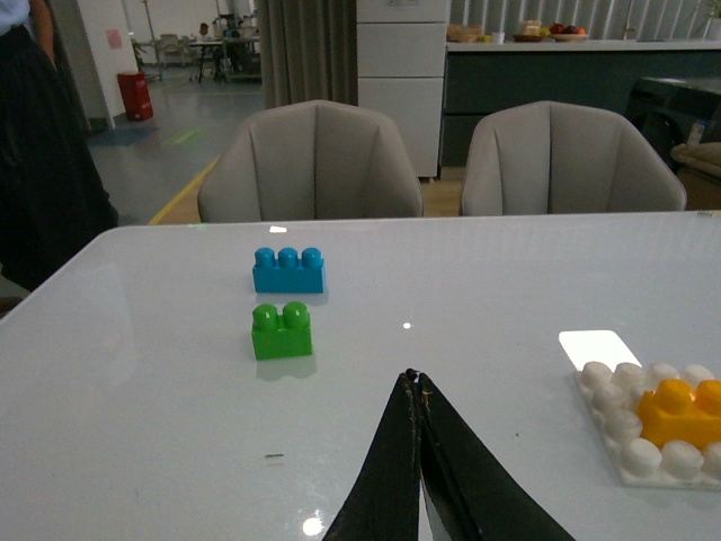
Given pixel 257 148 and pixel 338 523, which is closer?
pixel 338 523

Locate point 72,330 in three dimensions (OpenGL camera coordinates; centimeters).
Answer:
(-36.8, -6.8, -57.0)

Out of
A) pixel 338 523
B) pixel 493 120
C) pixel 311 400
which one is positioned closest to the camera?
pixel 338 523

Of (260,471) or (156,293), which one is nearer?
(260,471)

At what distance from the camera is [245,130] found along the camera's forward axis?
102.7cm

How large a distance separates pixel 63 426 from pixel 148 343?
0.430 ft

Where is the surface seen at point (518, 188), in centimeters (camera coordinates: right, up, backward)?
(35.6, 19.9, -100.8)

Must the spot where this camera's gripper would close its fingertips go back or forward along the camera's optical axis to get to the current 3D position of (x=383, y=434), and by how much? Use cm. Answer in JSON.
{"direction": "back", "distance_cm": 2.3}

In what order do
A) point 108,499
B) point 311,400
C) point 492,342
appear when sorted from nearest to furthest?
point 108,499, point 311,400, point 492,342

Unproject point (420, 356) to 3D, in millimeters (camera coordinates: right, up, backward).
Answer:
(69, -90, -512)

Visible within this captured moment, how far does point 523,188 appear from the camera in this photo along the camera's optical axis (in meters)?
1.010

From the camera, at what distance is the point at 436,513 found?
0.260 ft

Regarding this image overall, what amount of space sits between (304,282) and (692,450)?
450mm

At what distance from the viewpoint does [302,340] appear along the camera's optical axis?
1.630 feet

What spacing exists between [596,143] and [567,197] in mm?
128

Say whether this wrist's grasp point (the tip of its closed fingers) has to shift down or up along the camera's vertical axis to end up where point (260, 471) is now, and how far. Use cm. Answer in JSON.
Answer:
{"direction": "down", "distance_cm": 14.3}

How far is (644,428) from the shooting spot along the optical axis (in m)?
0.382

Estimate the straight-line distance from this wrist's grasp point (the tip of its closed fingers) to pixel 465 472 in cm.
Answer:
3.4

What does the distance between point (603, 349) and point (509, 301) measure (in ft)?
0.437

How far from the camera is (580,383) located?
0.453 m

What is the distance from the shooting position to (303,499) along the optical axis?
356mm

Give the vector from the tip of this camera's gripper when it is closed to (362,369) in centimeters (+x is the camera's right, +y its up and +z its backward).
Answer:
(-0.7, -7.9, -39.1)

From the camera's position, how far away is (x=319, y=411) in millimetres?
438

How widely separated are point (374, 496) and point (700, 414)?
41.4 centimetres

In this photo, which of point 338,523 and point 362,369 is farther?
point 362,369

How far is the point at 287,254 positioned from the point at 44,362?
312 mm

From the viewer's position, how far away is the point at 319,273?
0.611m
